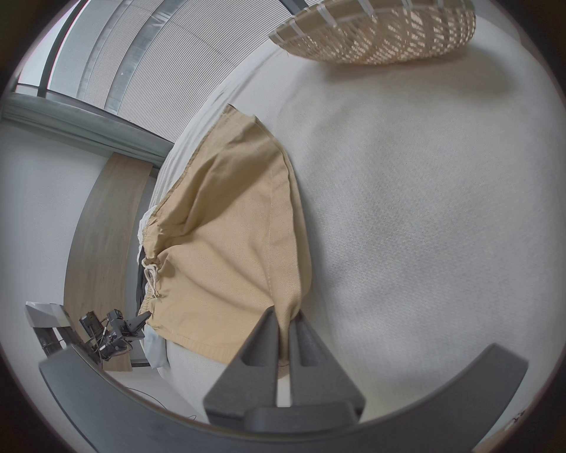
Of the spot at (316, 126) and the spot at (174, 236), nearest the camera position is the spot at (316, 126).
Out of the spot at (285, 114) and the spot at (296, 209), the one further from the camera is the spot at (285, 114).
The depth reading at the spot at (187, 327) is 6.8 inches.
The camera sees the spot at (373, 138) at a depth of 3.5 inches.
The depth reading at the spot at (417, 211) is 2.7 inches.
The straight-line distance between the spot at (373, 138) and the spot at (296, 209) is 3.0 inches.
